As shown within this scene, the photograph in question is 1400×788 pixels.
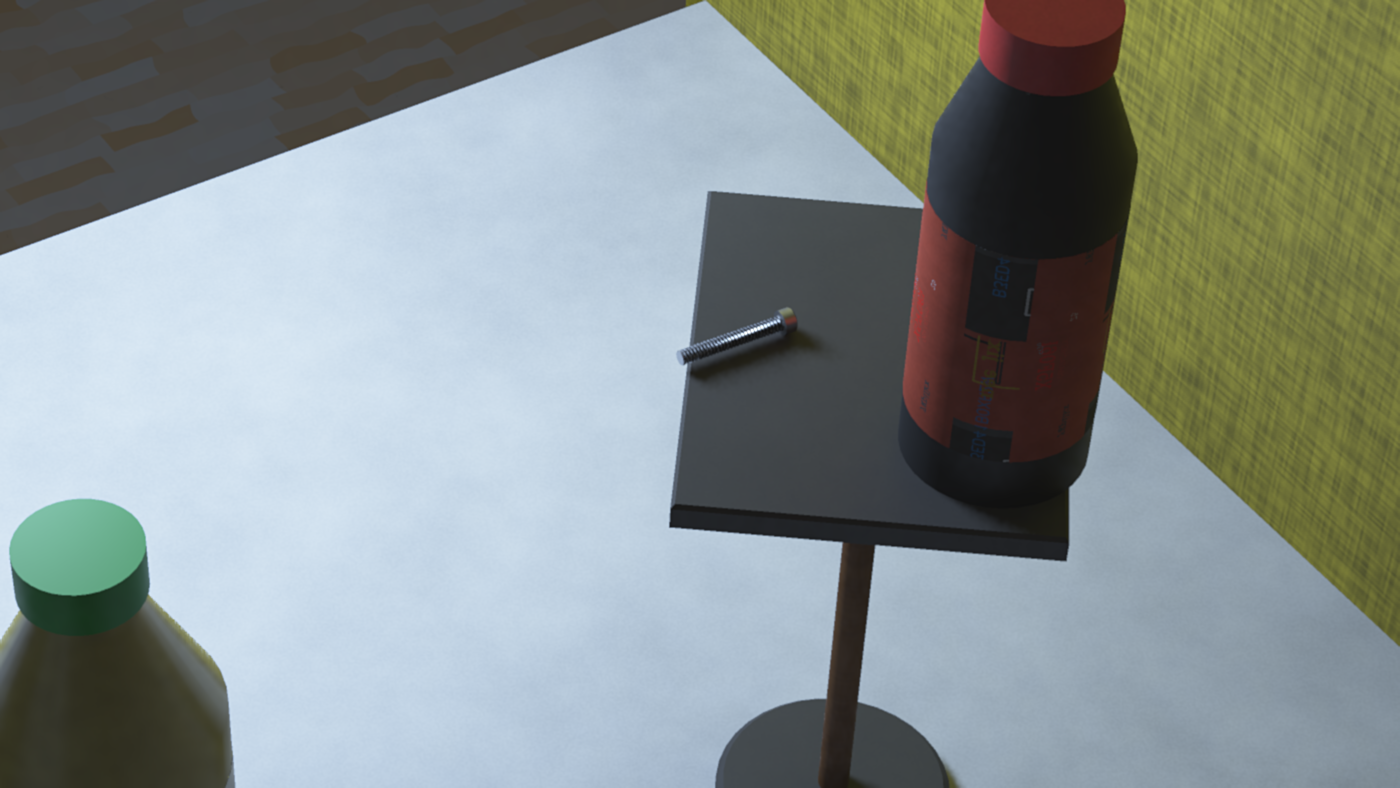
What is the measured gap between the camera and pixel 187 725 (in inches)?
30.51

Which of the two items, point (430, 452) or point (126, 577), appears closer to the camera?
point (126, 577)

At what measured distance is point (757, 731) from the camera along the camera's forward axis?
0.947 meters

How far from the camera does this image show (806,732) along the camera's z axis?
94.8 centimetres

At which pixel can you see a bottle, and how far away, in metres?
(1019, 257), 0.739 metres

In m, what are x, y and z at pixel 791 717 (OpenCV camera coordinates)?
(0.026, 0.090, 0.952)

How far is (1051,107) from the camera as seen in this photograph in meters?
0.721

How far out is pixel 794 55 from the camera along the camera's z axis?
1.169m

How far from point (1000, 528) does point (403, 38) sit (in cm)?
170.0

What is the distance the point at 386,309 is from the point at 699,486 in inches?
12.21

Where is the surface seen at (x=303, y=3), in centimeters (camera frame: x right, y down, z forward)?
(-28.7, -28.2, 246.3)

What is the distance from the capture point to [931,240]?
0.754m

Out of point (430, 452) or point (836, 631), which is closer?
point (836, 631)

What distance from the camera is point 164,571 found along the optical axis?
993 mm

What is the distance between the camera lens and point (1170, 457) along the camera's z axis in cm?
104.7

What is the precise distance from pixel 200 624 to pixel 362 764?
0.071 meters

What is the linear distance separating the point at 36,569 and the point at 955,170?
219 millimetres

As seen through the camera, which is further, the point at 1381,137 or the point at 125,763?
the point at 1381,137
